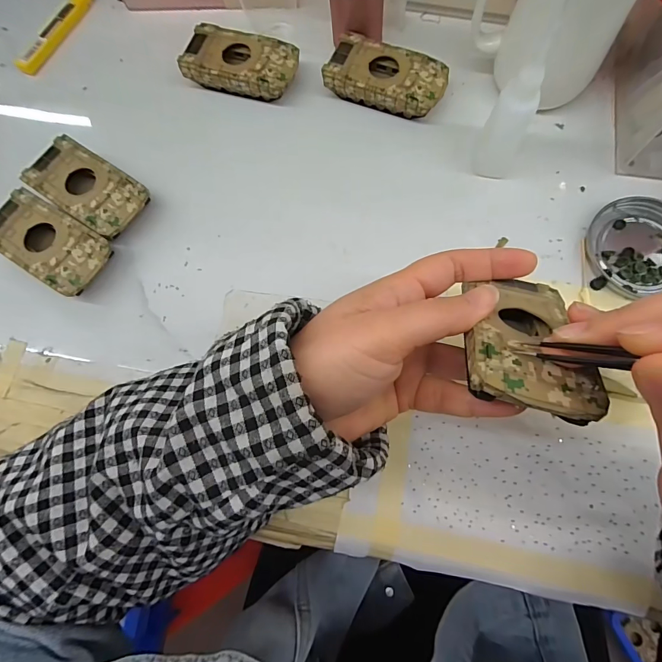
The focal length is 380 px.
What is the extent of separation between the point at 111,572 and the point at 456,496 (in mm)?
192

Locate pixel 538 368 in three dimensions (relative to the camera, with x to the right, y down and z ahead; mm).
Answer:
(82, 15, 148)

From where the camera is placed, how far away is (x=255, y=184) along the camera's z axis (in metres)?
0.313

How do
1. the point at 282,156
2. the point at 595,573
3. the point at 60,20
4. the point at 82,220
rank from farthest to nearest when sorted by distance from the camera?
the point at 60,20
the point at 282,156
the point at 82,220
the point at 595,573

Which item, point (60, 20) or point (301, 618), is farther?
point (60, 20)

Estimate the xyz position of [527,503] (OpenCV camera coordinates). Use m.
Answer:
(0.123, 0.107, 0.239)

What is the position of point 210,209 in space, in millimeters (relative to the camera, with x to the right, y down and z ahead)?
(-96, -98, 307)

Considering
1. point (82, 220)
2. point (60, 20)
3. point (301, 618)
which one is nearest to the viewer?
point (301, 618)

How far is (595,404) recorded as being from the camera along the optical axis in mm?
138

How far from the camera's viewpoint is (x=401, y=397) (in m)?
0.195

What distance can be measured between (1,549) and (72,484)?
3.8 centimetres

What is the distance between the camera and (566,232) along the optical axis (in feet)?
0.915

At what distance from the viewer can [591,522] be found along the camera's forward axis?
0.765ft

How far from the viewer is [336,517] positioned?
0.245 meters

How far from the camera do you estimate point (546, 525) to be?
0.235 m

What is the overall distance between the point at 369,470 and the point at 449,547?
0.360ft

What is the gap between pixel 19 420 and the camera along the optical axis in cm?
28.2

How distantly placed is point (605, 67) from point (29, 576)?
0.525 meters

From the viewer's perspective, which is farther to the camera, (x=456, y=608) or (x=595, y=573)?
(x=456, y=608)

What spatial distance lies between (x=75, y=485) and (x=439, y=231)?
0.920ft

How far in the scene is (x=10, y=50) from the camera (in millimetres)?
373

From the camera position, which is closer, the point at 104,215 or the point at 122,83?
the point at 104,215

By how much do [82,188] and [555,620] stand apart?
562mm
